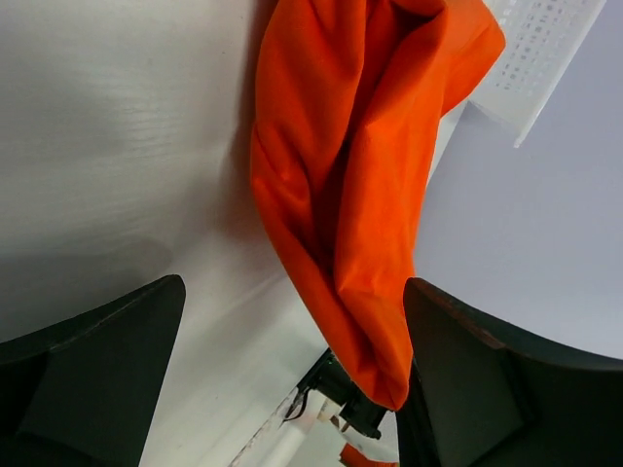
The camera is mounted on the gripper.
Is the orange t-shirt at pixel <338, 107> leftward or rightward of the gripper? right
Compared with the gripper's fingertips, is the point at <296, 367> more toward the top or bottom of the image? bottom
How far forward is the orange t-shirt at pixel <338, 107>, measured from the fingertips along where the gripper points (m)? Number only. 0.038
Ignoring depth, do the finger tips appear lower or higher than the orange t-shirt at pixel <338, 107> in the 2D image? lower
